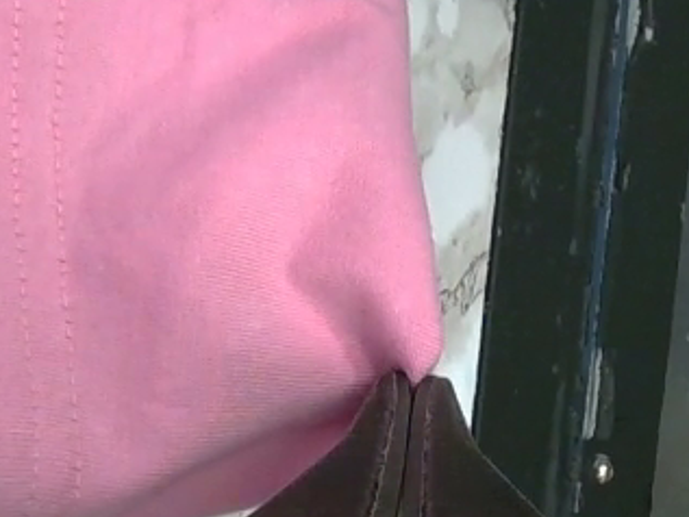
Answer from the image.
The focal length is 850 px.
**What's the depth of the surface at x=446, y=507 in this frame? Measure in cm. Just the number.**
8.7

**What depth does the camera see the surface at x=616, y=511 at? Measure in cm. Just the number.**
34.2

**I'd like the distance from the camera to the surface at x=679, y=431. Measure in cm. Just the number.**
37.6

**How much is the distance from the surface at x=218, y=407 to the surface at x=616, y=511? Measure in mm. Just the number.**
246

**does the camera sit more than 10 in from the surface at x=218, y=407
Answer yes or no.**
No.

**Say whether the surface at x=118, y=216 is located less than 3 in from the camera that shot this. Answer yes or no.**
No.

